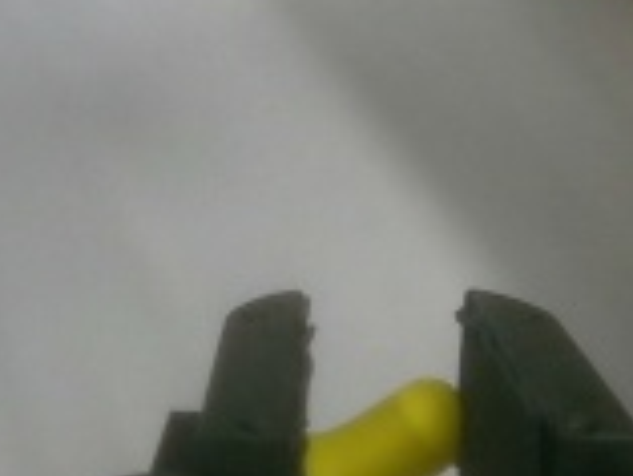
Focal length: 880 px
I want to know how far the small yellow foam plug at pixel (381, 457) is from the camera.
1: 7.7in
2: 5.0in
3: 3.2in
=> 3: 3.2in
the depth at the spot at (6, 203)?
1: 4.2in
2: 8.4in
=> 2: 8.4in
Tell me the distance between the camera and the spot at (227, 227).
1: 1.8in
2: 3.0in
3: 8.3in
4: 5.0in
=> 3: 8.3in
